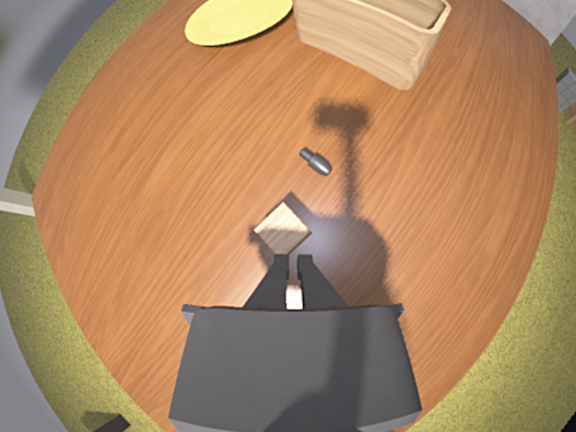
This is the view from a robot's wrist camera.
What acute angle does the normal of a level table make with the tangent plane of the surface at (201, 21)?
approximately 68 degrees
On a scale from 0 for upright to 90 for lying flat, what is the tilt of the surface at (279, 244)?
approximately 90 degrees
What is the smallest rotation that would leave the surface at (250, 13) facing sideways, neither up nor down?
approximately 90 degrees
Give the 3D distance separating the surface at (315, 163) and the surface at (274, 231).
approximately 74 mm
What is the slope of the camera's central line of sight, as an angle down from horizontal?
approximately 80 degrees
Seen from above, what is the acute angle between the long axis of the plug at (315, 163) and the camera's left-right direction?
approximately 42 degrees
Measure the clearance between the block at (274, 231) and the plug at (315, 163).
approximately 43 mm
